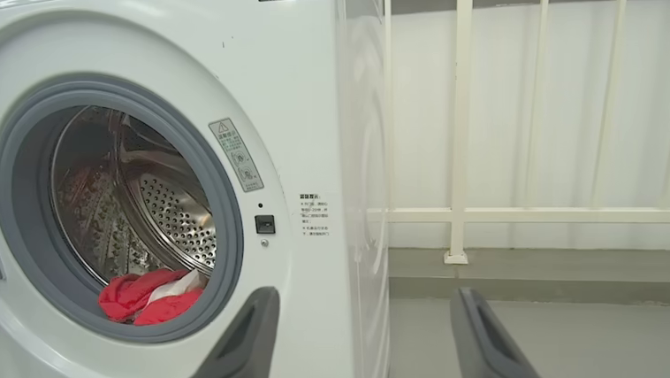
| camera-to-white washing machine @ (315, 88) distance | 43.8 cm |
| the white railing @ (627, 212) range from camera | 125.6 cm |
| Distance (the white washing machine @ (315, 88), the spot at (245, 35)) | 8.2 cm |
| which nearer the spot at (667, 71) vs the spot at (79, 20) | the spot at (79, 20) |
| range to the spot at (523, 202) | 139.5 cm |
